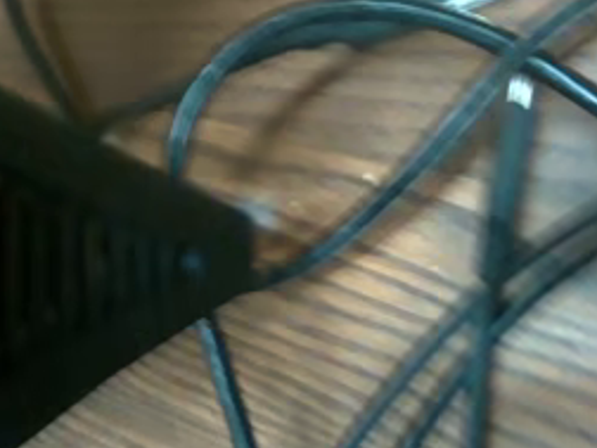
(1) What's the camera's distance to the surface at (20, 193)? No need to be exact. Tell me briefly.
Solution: About 11 cm.
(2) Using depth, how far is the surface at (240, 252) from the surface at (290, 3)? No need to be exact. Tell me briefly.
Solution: Around 7 cm.
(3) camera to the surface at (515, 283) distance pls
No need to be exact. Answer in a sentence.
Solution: The depth is 16 cm.
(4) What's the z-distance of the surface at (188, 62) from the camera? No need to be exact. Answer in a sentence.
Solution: Its depth is about 20 cm.
